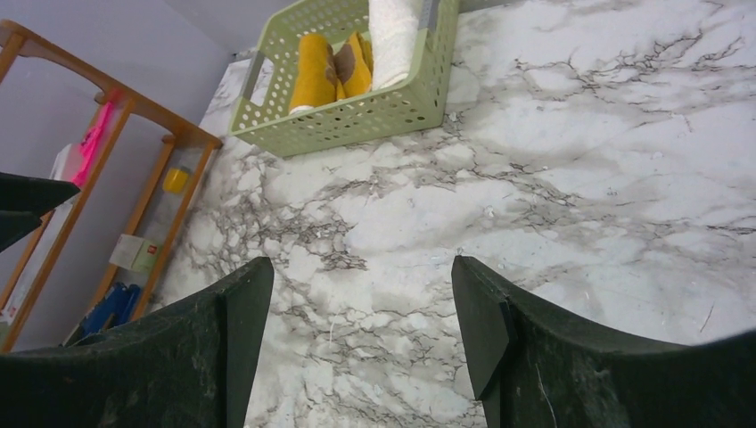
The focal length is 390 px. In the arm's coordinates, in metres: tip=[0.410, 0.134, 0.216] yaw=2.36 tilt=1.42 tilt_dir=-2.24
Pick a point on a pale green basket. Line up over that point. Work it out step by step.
Pale green basket: at (400, 109)
Where the gripper would land: (516, 344)
Gap right in the image: about -0.061 m
Gap up in the image: about 0.231 m
Image right, in the arm's axes = (cos(yaw), sin(yaw)) = (cos(2.36), sin(2.36)) = (-0.710, 0.704)
Image up, in the arm's axes = (-sin(yaw), cos(yaw)) = (-0.704, -0.710)
Move = gap right * image right + gap up * image up = -0.061 * (-0.710, 0.704) + 0.231 * (-0.704, -0.710) = (-0.119, -0.207) m
New position = tip + move = (0.410, 0.134) + (-0.119, -0.207) = (0.291, -0.073) m
Distance to move = sqrt((-0.119)^2 + (-0.207)^2) = 0.239 m
Already lined up (within 0.02 m)? 0.239 >= 0.02, so no
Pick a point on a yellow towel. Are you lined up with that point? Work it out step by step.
Yellow towel: at (353, 60)
Where the gripper would land: (516, 344)
Gap right in the image: about -0.134 m
Gap up in the image: about 0.367 m
Image right, in the arm's axes = (cos(yaw), sin(yaw)) = (cos(2.36), sin(2.36)) = (-0.710, 0.704)
Image up, in the arm's axes = (-sin(yaw), cos(yaw)) = (-0.704, -0.710)
Move = gap right * image right + gap up * image up = -0.134 * (-0.710, 0.704) + 0.367 * (-0.704, -0.710) = (-0.163, -0.355) m
New position = tip + move = (0.410, 0.134) + (-0.163, -0.355) = (0.247, -0.221) m
Distance to move = sqrt((-0.163)^2 + (-0.355)^2) = 0.391 m
Lined up (within 0.02 m)? 0.391 >= 0.02, so no
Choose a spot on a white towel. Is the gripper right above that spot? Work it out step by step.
White towel: at (390, 28)
Where the gripper would land: (516, 344)
Gap right in the image: about -0.054 m
Gap up in the image: about 0.321 m
Image right, in the arm's axes = (cos(yaw), sin(yaw)) = (cos(2.36), sin(2.36)) = (-0.710, 0.704)
Image up, in the arm's axes = (-sin(yaw), cos(yaw)) = (-0.704, -0.710)
Move = gap right * image right + gap up * image up = -0.054 * (-0.710, 0.704) + 0.321 * (-0.704, -0.710) = (-0.188, -0.266) m
New position = tip + move = (0.410, 0.134) + (-0.188, -0.266) = (0.222, -0.132) m
Distance to move = sqrt((-0.188)^2 + (-0.266)^2) = 0.326 m
Lined up (within 0.02 m)? 0.326 >= 0.02, so no
